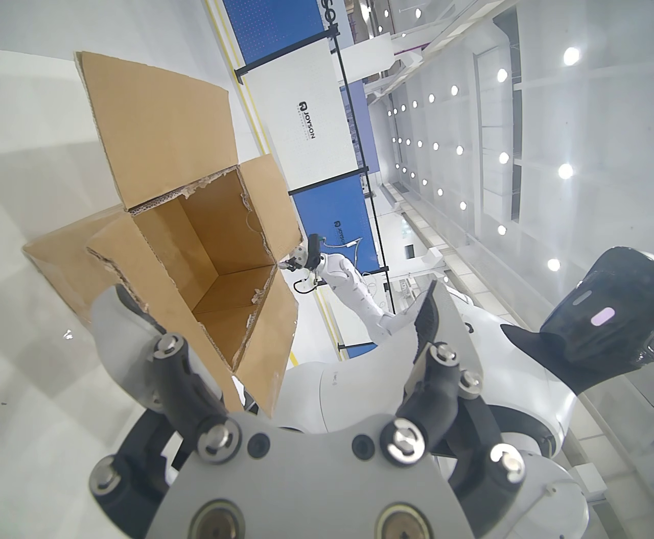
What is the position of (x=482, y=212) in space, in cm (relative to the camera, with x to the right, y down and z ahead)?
(391.4, -143.5, 550.8)

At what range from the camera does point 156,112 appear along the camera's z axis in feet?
0.777

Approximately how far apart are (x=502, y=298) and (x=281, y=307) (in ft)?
21.100

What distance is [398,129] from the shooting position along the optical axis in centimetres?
678.5

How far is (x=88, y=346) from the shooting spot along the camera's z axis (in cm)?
28.7

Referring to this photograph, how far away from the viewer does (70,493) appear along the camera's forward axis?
231mm

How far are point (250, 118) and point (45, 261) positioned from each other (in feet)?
10.496

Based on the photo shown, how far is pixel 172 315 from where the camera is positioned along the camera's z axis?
24.4cm

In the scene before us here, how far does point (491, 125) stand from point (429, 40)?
2.035 metres

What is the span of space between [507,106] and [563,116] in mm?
1100

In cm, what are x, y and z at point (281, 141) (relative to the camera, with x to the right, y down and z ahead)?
(-37.8, -159.7, 291.1)

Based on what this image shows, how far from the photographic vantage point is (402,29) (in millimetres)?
4591

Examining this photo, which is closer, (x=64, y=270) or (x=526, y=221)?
(x=64, y=270)

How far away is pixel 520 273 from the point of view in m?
4.928

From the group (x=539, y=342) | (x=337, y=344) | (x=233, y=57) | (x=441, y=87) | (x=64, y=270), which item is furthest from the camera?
(x=441, y=87)

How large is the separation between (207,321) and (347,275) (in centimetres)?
51.3

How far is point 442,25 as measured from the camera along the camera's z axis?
410.6cm

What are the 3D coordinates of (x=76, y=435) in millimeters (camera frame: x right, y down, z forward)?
(-272, 185, 255)

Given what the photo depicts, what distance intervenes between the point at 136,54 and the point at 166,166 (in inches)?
65.03

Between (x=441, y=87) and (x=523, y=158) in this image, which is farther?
(x=441, y=87)

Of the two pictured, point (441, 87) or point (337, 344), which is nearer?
point (337, 344)

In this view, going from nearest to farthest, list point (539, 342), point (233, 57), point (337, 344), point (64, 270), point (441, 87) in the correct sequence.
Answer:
1. point (64, 270)
2. point (539, 342)
3. point (233, 57)
4. point (337, 344)
5. point (441, 87)

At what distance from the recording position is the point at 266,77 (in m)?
2.571
